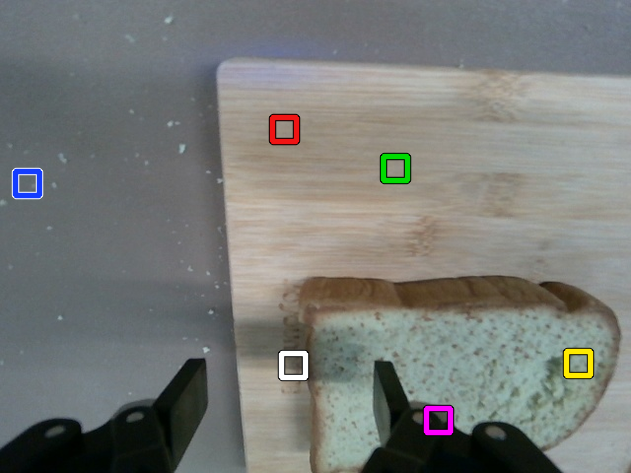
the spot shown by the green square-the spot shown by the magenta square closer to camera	The spot shown by the magenta square.
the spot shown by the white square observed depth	19 centimetres.
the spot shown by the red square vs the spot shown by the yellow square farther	The spot shown by the yellow square.
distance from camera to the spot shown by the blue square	15 centimetres.
